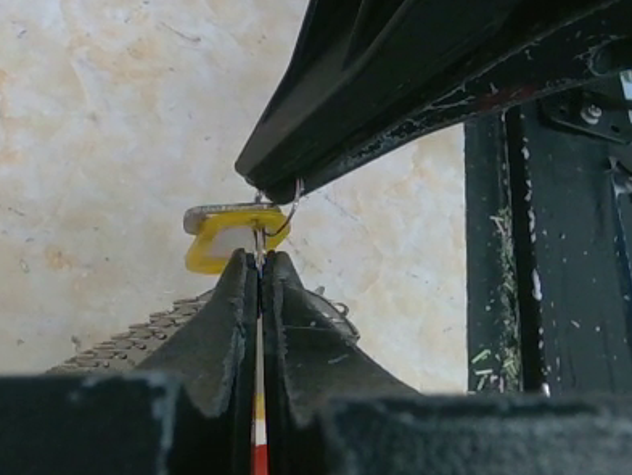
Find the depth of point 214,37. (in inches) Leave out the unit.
14.7

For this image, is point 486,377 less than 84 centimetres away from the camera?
Yep.

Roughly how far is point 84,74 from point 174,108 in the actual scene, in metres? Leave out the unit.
0.053

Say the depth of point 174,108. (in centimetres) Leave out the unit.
34.0

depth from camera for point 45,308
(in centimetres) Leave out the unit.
26.8

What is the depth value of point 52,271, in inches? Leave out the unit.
10.9

